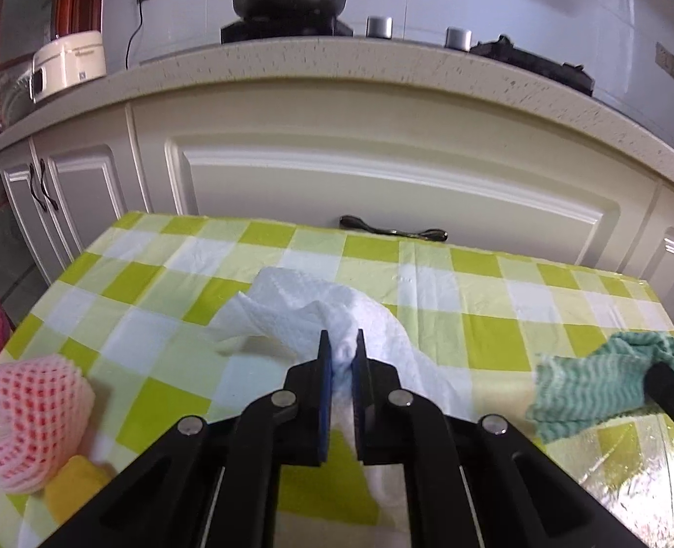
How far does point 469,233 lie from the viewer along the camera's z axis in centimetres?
33.7

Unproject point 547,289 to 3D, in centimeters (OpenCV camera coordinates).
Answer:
(22.3, 1.9, 26.6)

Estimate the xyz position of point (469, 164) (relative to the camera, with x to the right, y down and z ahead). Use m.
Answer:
(0.140, -0.115, 0.285)

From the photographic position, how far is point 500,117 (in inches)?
9.39

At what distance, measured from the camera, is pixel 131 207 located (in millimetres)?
411

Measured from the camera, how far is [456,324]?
0.231m

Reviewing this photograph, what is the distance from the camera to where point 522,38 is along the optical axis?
521 mm

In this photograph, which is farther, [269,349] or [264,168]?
[264,168]

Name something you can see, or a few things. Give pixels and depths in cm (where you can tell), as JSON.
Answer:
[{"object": "pink foam fruit net", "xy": [33, 414]}, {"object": "bench", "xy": [491, 286], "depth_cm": 26.8}, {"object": "white rice cooker", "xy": [68, 65]}]

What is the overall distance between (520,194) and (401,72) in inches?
7.48

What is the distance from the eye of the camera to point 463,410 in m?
0.172

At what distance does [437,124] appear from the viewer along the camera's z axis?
262 mm

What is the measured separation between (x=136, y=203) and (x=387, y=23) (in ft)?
1.474

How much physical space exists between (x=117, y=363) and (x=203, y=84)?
0.966ft

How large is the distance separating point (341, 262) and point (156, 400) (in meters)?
0.201

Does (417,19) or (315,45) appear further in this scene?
(417,19)

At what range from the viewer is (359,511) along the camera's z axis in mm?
126
